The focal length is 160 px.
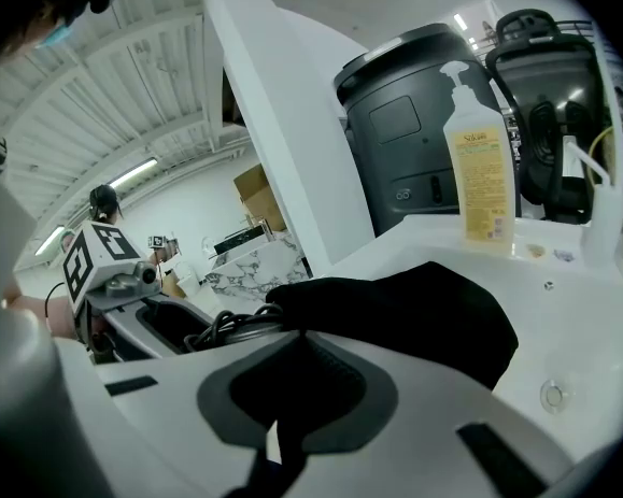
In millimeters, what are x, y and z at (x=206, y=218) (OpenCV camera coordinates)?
(-2445, -716, 3329)

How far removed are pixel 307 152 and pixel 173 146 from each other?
3615 millimetres

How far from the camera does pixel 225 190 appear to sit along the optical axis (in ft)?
11.211

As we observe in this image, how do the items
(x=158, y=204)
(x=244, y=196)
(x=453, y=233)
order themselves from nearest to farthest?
1. (x=453, y=233)
2. (x=244, y=196)
3. (x=158, y=204)

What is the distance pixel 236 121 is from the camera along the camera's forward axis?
2.334m

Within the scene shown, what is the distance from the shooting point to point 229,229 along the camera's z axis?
3.567 m

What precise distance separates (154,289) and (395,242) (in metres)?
0.438

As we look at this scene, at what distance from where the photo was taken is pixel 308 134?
1.526 feet

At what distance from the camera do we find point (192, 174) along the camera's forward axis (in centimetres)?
305.5

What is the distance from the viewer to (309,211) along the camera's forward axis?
52.2 cm

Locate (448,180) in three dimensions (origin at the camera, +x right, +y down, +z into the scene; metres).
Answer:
(0.422, -0.213, 0.400)

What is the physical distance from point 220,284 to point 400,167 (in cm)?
88.3

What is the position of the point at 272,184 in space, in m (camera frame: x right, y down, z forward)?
(-0.355, -0.602, 1.426)

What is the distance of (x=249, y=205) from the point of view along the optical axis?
1564 mm

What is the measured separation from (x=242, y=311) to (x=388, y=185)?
868 mm

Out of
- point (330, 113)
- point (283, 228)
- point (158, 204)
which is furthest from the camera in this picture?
point (158, 204)

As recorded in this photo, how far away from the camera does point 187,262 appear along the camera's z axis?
3278 mm

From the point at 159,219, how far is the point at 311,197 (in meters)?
4.298

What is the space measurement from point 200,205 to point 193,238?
2.557ft

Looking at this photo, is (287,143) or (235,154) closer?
(287,143)

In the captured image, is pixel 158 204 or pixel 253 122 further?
pixel 158 204

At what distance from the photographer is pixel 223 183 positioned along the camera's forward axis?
132.97 inches

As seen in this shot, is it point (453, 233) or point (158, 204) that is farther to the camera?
point (158, 204)
